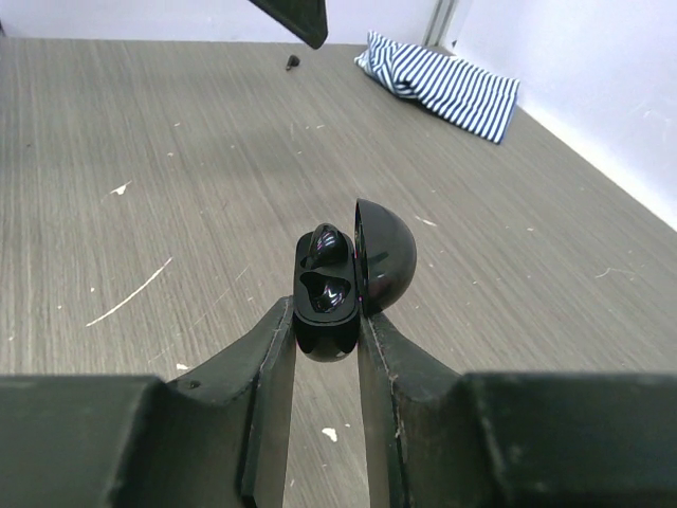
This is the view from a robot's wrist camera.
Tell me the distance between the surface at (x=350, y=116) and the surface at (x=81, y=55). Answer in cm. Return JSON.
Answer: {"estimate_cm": 34.7}
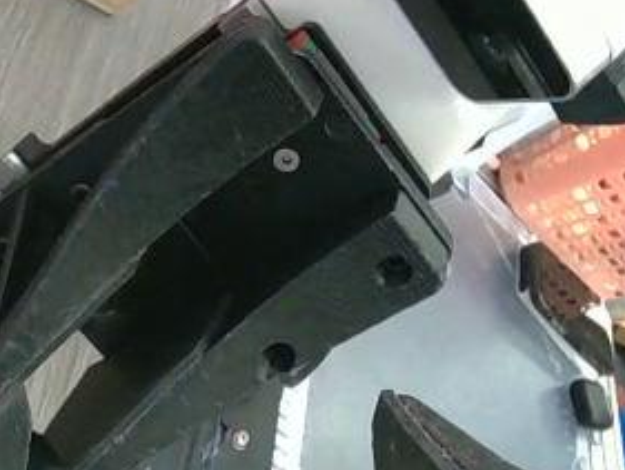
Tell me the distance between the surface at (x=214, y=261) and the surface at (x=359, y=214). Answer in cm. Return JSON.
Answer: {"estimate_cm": 4.0}
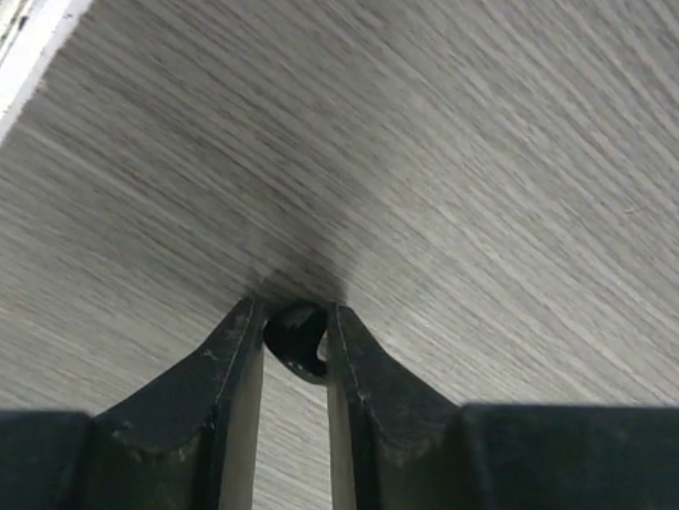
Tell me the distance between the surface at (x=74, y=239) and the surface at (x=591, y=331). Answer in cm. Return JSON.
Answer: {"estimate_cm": 13.2}
